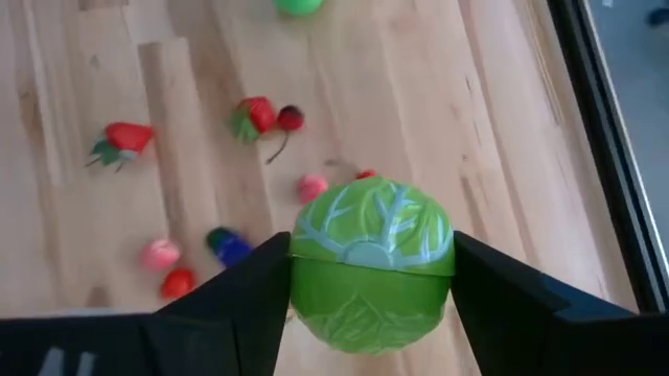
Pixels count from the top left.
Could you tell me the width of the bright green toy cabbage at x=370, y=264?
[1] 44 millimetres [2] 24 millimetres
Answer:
[1] 44 millimetres
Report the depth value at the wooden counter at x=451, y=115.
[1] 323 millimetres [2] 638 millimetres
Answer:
[1] 323 millimetres
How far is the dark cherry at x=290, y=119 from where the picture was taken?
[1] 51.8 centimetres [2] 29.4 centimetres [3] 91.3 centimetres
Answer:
[2] 29.4 centimetres
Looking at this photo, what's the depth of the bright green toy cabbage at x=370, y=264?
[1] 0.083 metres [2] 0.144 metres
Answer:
[1] 0.083 metres
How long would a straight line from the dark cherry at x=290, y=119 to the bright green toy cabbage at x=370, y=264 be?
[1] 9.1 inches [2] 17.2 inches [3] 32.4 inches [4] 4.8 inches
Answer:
[1] 9.1 inches
